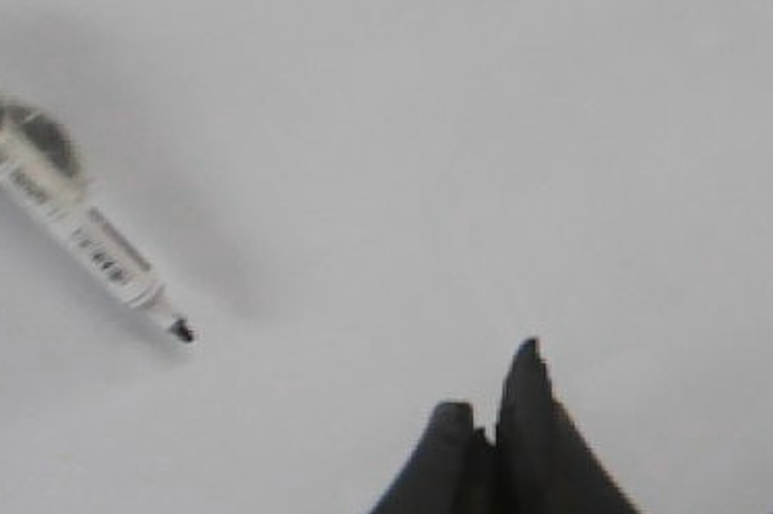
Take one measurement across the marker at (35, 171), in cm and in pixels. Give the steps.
Actual size ~ 2.6 cm
Edge pixels: (12, 197), (67, 138)
Apparent size = sqrt((67 - 12)**2 + (197 - 138)**2) = 81 px
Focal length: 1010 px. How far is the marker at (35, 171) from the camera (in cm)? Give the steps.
Depth = focal length * actual size / apparent size = 1010 * 2.6 / 81 = 32.4 cm
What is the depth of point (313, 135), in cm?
36.7
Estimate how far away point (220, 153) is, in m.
0.36
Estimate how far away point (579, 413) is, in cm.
43.8
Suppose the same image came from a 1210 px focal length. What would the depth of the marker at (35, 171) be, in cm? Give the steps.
Depth = focal length * actual size / apparent size = 1210 * 2.6 / 81 = 38.8 cm
